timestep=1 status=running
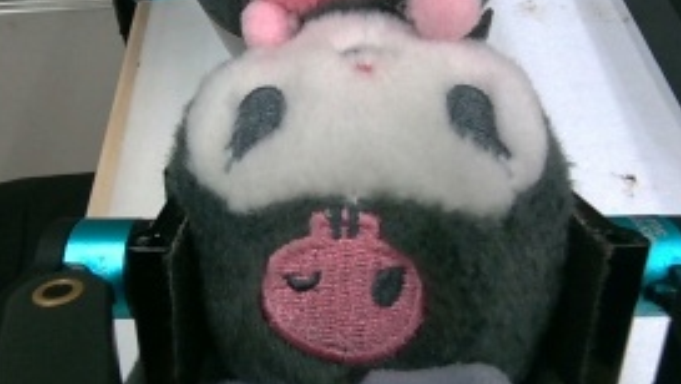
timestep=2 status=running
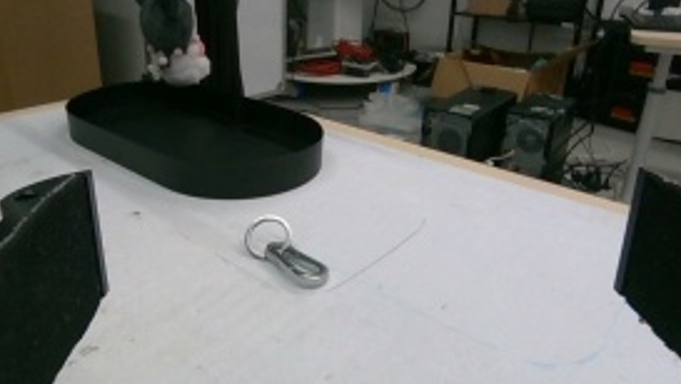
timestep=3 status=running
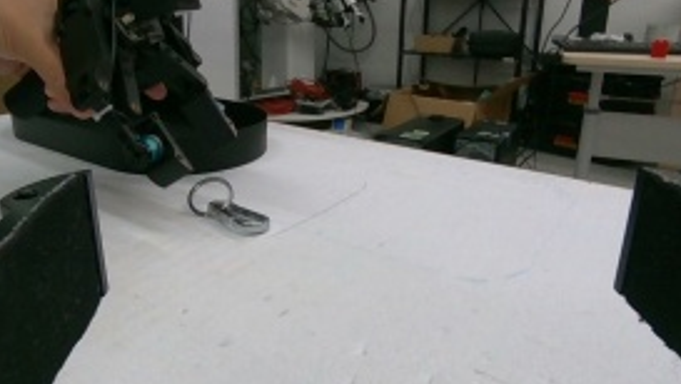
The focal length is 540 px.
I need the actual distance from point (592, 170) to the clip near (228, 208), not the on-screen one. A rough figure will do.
About 2591 millimeters.
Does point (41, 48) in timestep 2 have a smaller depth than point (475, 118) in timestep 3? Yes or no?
Yes.
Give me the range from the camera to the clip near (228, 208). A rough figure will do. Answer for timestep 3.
About 341 millimeters.
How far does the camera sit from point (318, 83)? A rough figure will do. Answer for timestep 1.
About 60 millimeters.
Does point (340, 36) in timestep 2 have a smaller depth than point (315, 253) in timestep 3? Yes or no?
No.
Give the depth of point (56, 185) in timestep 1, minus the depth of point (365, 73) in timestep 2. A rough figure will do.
-2533 millimeters.
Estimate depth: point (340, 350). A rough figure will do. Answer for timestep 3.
About 221 millimeters.
